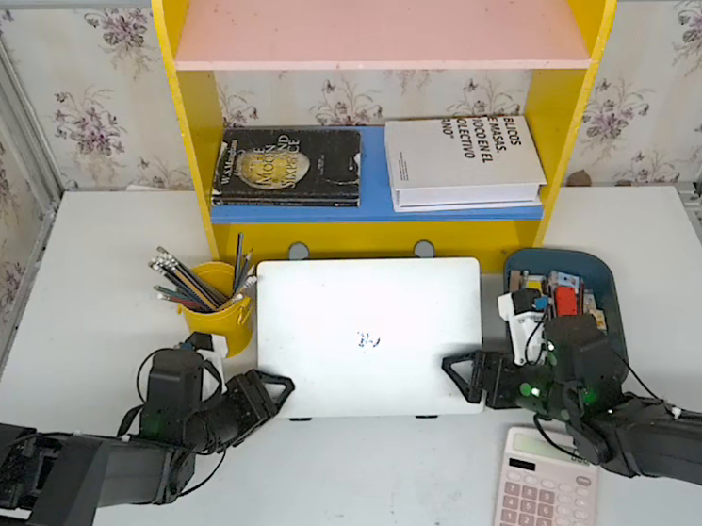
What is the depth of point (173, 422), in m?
0.742
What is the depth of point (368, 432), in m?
0.942
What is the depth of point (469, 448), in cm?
91.5
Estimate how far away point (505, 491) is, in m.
0.867
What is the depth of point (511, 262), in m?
1.049
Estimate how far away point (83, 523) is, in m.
0.485
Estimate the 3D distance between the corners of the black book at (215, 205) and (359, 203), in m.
0.209
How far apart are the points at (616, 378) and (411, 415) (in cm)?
30.6
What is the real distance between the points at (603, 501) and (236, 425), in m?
0.470
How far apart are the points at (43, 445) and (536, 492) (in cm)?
59.6
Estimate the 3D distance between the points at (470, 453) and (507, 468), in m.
0.054
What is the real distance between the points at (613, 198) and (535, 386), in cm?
57.8
